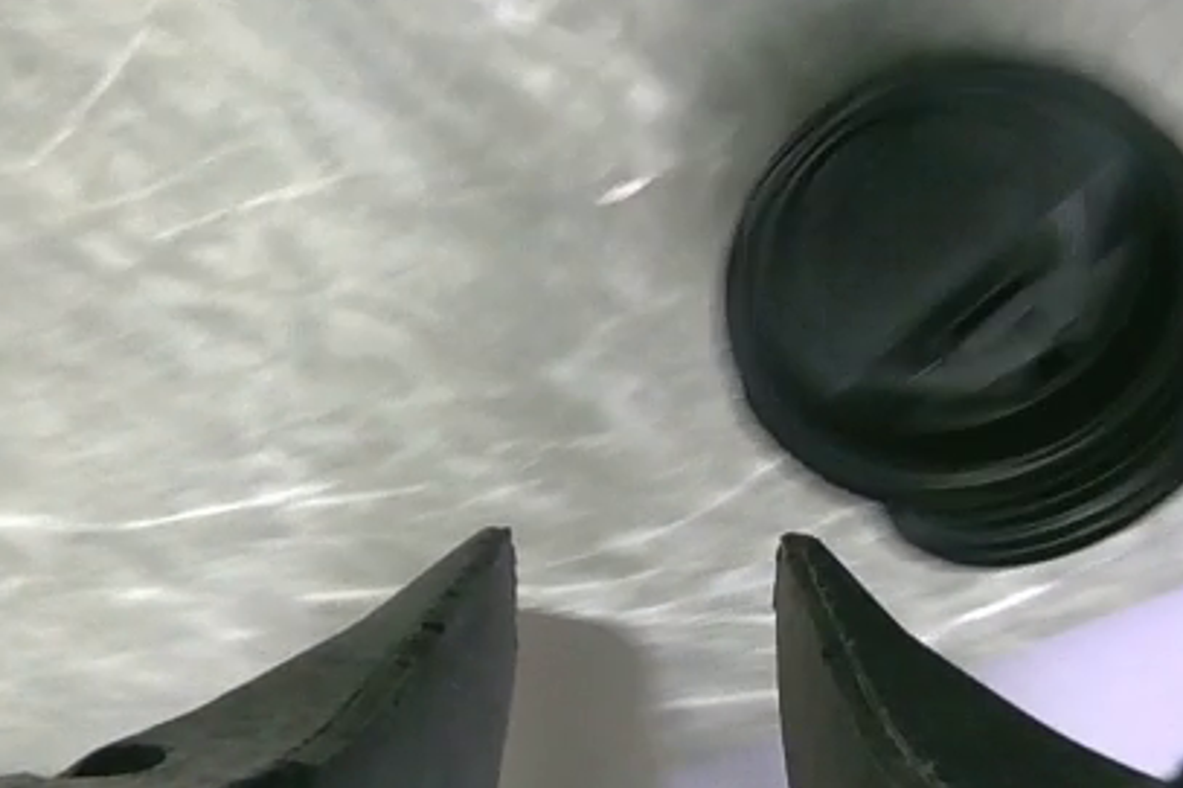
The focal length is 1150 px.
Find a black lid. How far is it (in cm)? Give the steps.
Location: (975, 268)
Edges: (854, 489), (1137, 112)
Size in the image = sqrt((1137 - 854)^2 + (489 - 112)^2) = 471 px
Real size ≈ 9.1 cm
Depth = focal length * real size / size in the image = 1150 * 9.1 / 471 = 22.2 cm
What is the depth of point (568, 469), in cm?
27.8
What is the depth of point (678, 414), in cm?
26.9
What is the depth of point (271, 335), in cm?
22.8
